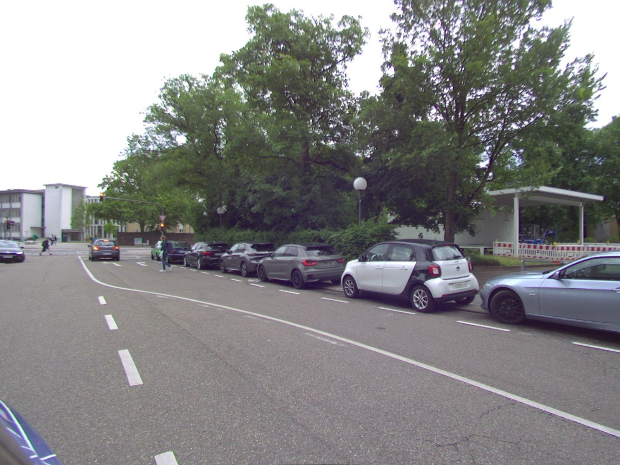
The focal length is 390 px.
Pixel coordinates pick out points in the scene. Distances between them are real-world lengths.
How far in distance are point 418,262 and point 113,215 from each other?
232 ft

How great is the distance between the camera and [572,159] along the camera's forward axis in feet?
121

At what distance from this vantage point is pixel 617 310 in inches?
224

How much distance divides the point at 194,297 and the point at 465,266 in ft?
22.2

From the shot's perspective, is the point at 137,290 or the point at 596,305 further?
the point at 137,290

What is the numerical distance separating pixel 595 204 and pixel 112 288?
38924 mm

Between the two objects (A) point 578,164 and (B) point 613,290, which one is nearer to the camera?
(B) point 613,290

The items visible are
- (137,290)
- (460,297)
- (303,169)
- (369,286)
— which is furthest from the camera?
(303,169)

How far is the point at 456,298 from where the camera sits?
8255 millimetres

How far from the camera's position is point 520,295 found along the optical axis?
696 cm

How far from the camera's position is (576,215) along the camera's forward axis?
37.4 meters

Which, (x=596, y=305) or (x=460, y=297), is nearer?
(x=596, y=305)

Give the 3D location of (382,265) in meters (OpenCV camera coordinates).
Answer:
(1.75, 0.77, 9.32)

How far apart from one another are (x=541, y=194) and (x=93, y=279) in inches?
1121

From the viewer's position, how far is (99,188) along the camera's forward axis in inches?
2771

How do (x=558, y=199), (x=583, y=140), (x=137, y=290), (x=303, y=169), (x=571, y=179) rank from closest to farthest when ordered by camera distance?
(x=137, y=290) → (x=583, y=140) → (x=303, y=169) → (x=558, y=199) → (x=571, y=179)

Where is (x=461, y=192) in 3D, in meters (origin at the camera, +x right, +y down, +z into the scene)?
(6.64, -1.72, 16.69)

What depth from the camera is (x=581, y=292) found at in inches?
240

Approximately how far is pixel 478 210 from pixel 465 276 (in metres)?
11.5

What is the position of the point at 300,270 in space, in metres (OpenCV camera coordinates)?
(-0.29, 1.15, 12.03)

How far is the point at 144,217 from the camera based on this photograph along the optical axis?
216 feet

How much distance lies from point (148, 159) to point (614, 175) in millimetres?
43122

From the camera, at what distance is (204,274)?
18.3 m
